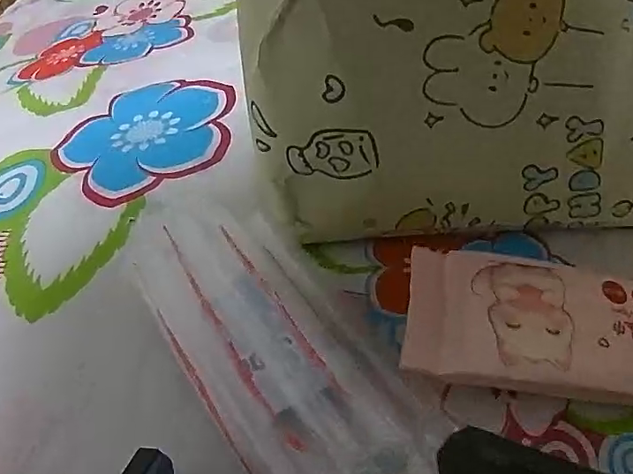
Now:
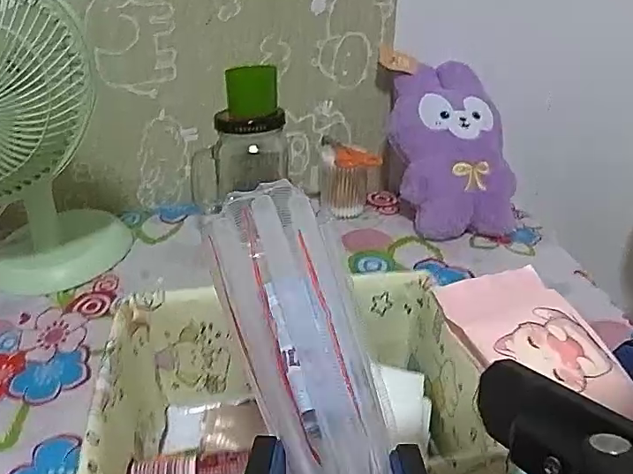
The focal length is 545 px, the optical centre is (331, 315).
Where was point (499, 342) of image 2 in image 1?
moved
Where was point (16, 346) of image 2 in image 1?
[89, 29]
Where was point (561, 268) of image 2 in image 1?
out of view
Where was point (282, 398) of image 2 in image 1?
moved
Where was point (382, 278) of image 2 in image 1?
out of view
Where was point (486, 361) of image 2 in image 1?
moved
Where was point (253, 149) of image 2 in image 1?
out of view
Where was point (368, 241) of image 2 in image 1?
out of view
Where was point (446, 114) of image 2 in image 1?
out of view
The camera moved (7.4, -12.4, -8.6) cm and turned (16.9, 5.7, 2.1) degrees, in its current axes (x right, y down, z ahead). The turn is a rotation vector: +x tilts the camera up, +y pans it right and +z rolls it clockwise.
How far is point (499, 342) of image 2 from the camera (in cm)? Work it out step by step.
Match in image 1: it moved, so can't triangulate
Depth ≈ 13.2 cm
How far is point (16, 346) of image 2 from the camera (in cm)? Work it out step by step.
Match in image 1: (89, 29)
Lens distortion: too large to triangulate
Depth ≈ 42.9 cm
